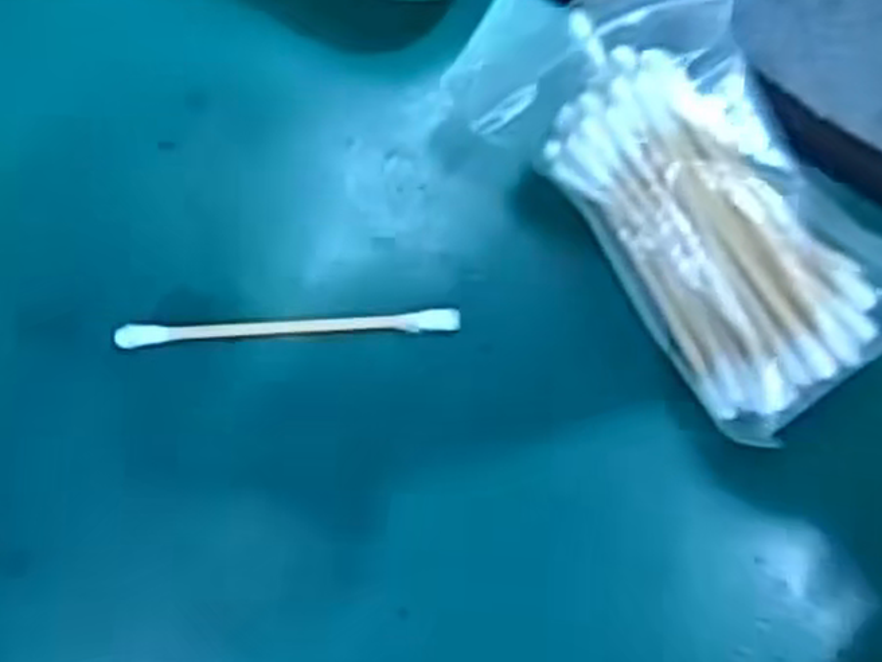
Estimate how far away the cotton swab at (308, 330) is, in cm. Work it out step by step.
Opposite edges: (113, 339), (460, 321)
Real size ≈ 7.2 cm
Apparent size = √((460 − 113)² + (339 − 321)²) = 347 px
Focal length ≈ 1010 px
Distance from the camera = focal length × real size / apparent size = 1010 × 7.2 / 347 = 21.0 cm
